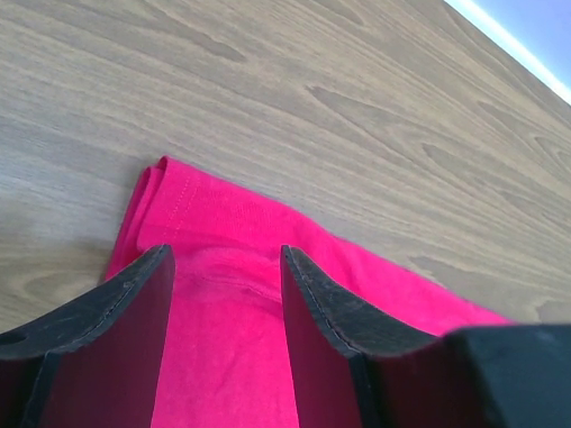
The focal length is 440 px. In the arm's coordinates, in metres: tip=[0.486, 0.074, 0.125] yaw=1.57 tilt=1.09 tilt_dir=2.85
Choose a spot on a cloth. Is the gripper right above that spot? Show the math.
Cloth: pixel (224, 413)
Going straight down, the gripper lands at: (139, 258)
Gap right in the image ≈ 0.053 m
Gap up in the image ≈ -0.092 m
Image right, in the arm's axes = (cos(yaw), sin(yaw)) = (cos(1.57), sin(1.57)) = (0.001, 1.000)
Image up, in the arm's axes = (-sin(yaw), cos(yaw)) = (-1.000, 0.001)
Move = gap right × image right + gap up × image up = 0.053 × (0.001, 1.000) + (-0.092) × (-1.000, 0.001) = (0.092, 0.053) m
New position = tip + move = (0.486, 0.074) + (0.092, 0.053) = (0.578, 0.127) m
Length of the move = √(0.092² + 0.053²) = 0.106 m
Lined up (within 0.02 m)? 0.106 ≥ 0.02, so no
